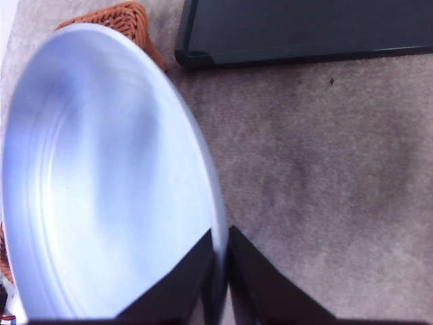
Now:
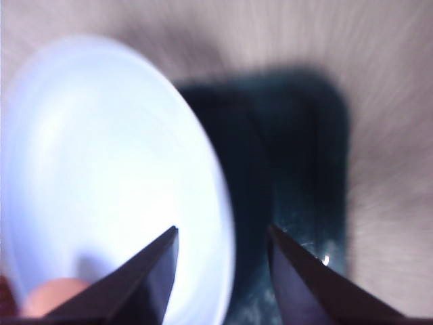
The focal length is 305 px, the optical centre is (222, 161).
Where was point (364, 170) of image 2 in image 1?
out of view
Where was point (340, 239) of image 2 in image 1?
out of view
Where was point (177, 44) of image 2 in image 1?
out of view
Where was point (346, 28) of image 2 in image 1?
out of view
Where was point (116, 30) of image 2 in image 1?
out of view
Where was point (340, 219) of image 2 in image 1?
out of view
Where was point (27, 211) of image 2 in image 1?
out of view
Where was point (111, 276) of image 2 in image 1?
on the gripper
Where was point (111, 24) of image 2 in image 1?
out of view
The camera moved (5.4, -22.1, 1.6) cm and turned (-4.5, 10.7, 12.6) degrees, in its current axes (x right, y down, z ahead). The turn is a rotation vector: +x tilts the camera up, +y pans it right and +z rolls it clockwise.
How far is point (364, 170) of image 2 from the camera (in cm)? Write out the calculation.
In image 1: out of view, so can't triangulate
Depth ≈ 14.4 cm
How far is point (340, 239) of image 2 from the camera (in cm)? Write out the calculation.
In image 1: out of view, so can't triangulate
Depth ≈ 14.9 cm
